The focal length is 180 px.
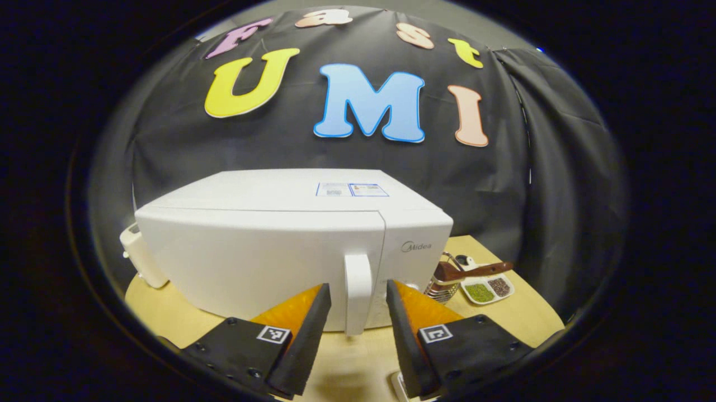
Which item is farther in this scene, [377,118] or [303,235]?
[377,118]

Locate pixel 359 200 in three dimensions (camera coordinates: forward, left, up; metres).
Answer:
(0.195, -0.002, 0.004)

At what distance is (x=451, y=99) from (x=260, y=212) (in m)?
0.723

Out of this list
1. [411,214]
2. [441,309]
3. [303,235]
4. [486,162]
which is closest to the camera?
[441,309]

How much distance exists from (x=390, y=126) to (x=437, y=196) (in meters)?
0.323

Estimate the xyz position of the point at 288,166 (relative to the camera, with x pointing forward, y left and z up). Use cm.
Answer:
(51.7, 21.6, 13.4)

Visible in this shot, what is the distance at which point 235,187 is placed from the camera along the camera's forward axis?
0.736 ft

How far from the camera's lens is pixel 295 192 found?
21.1cm

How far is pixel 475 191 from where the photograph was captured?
595 mm

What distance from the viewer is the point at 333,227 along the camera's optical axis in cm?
14.7

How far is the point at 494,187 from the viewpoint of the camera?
587 mm

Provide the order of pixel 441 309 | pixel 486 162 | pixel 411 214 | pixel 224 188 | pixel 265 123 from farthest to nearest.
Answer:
pixel 486 162
pixel 265 123
pixel 224 188
pixel 411 214
pixel 441 309

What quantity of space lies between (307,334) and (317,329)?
19 mm

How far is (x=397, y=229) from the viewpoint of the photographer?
0.155 metres

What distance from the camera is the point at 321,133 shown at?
500mm

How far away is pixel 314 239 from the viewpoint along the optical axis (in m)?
0.147

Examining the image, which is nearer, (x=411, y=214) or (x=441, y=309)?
(x=441, y=309)

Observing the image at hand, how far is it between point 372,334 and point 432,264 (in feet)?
0.711

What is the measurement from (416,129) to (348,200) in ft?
1.573

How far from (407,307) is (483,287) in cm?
42.5

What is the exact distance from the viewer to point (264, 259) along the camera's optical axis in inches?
5.81

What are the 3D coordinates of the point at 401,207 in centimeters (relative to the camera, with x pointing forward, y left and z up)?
(18.1, -4.5, -0.5)

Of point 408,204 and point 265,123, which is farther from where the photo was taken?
point 265,123
